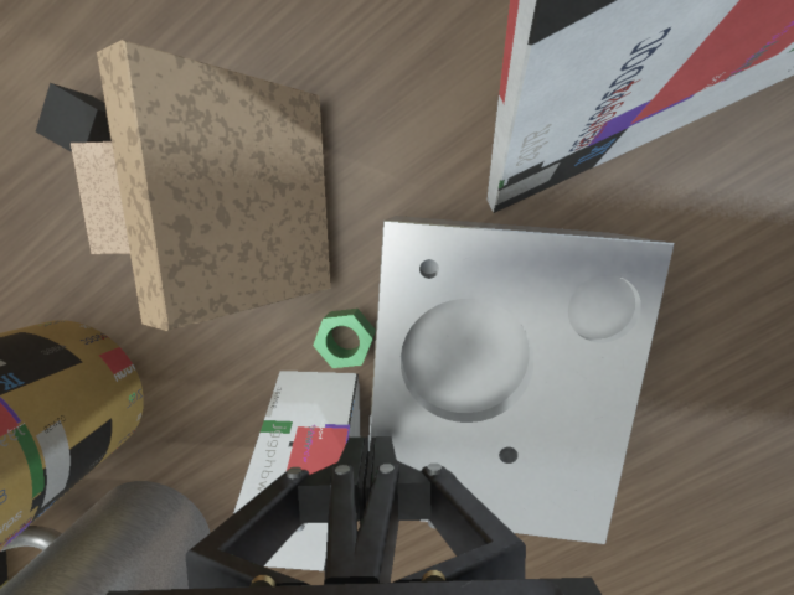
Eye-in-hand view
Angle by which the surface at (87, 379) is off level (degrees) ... 87
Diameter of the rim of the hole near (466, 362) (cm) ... 5.1
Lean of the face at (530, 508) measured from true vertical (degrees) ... 90
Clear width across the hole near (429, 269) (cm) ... 0.7
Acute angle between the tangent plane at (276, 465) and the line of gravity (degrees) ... 32
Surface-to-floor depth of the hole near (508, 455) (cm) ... 0.8
